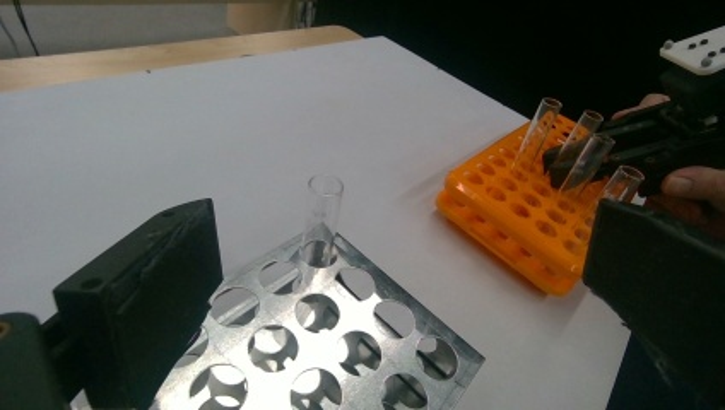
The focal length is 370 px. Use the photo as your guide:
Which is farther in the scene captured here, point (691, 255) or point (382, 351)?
point (382, 351)

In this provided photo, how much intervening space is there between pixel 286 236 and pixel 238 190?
0.061 meters

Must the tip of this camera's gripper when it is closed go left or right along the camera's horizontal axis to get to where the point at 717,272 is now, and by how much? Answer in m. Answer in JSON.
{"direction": "right", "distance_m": 0.049}

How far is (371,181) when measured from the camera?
13.60 inches

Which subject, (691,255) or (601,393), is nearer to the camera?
(691,255)

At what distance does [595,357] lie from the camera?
0.851ft

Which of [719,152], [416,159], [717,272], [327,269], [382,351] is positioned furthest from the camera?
[416,159]

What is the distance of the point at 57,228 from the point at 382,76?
1.374ft

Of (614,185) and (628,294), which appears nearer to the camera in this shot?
(628,294)

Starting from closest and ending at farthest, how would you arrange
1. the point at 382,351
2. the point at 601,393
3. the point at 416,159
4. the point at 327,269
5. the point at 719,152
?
1. the point at 382,351
2. the point at 327,269
3. the point at 601,393
4. the point at 719,152
5. the point at 416,159

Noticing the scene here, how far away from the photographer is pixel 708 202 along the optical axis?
0.928 ft

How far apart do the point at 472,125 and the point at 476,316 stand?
289 mm

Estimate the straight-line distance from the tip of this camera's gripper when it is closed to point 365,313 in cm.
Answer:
6.3

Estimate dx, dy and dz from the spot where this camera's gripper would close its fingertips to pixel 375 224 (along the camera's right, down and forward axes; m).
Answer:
(0.001, 0.011, 0.195)

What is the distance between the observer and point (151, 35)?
1792mm

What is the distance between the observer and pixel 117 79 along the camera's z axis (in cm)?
37.2

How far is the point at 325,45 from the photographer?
562 millimetres

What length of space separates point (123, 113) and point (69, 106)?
0.044 m

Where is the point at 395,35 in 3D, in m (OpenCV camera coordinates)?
(0.131, -0.627, 1.370)

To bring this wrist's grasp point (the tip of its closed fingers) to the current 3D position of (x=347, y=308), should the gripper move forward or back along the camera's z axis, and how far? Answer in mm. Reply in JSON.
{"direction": "forward", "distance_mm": 48}

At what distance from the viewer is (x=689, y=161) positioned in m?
0.269

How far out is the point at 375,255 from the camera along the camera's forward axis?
28.3cm

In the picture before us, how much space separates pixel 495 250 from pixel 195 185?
0.244 metres

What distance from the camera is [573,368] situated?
24.9 cm

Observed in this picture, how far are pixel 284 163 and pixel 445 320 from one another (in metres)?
0.192

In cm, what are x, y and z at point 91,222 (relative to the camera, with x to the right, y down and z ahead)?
(-18.0, 1.3, 24.5)

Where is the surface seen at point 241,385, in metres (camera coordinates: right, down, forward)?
(-0.041, 0.063, 0.129)
